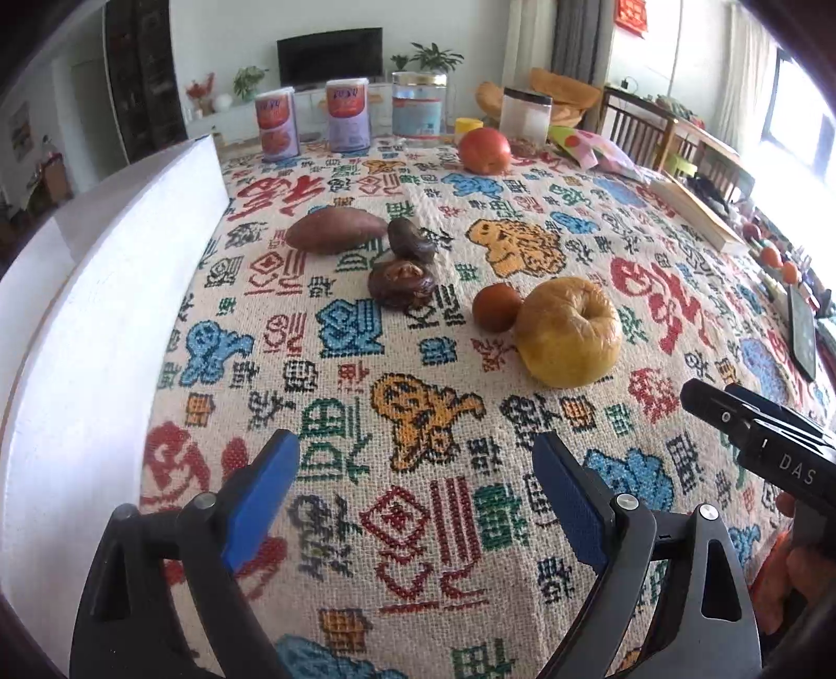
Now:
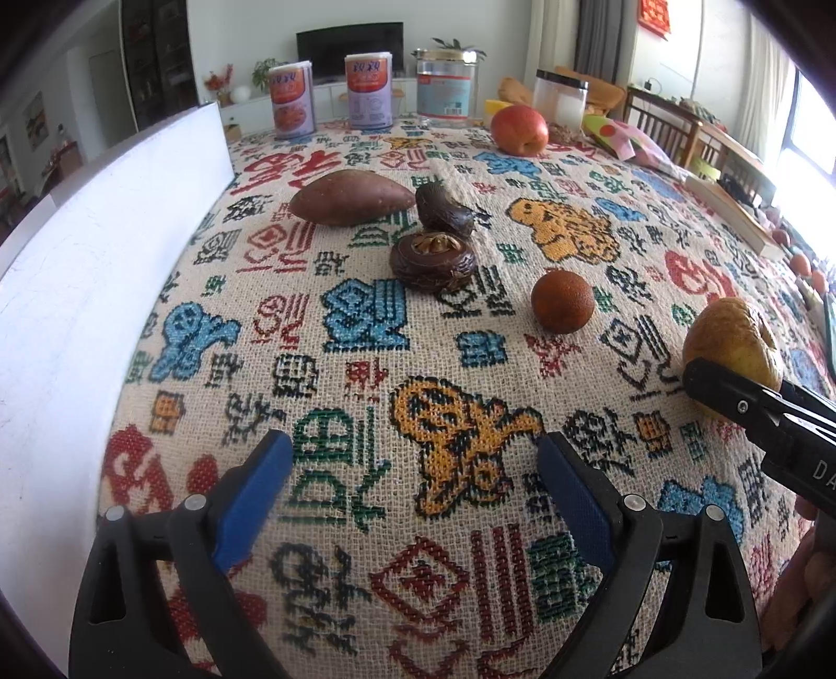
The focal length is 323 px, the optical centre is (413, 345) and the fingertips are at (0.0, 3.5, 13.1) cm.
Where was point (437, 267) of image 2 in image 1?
[404, 290]
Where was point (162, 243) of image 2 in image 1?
[177, 270]
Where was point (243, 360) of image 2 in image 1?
[259, 366]
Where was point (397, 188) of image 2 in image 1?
[373, 220]
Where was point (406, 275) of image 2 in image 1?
[380, 297]
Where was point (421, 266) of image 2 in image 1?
[391, 289]
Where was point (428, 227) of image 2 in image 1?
[398, 256]
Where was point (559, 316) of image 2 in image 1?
[500, 324]
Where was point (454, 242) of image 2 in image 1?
[417, 269]
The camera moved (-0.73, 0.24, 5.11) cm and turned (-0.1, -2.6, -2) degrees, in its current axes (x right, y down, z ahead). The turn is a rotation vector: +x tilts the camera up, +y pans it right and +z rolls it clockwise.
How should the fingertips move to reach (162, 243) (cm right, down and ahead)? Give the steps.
In image 1: (177, 270)
Lens distortion: too large to triangulate
Depth by eye ≈ 17.0 cm
Right of the camera ≈ -17.9 cm
Down from the camera ≈ -7.3 cm
From the fingertips = (right, down, depth) - fingertips = (-17.9, -7.3, 17.0) - (0.0, 3.5, 13.1) = (-17.9, -10.8, 3.9) cm
Between the fingers? no
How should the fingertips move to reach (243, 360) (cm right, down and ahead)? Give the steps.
In image 1: (259, 366)
Lens distortion: significant, but it mostly cancels in the depth
With the camera's turn undone = (259, 366) rotated by (0.1, 2.6, 2) degrees = (276, 360)
Shift in x = 276 - 243 = 33 px
Pixels from centre = 276 - 413 = -137 px
Depth = (focal length · move right - pixels from centre · move ahead) / shift = (323 · (-0.73) - (-137) · 5.11) / 33 = (-235.79 - (-700.07)) / 33 = 464.28 / 33 = 14.1 cm
Right of the camera ≈ -8.2 cm
Down from the camera ≈ 0.7 cm
From the fingertips = (right, down, depth) - fingertips = (-8.2, 0.7, 14.1) - (0.0, 3.5, 13.1) = (-8.2, -2.8, 1.0) cm
Between the fingers? no
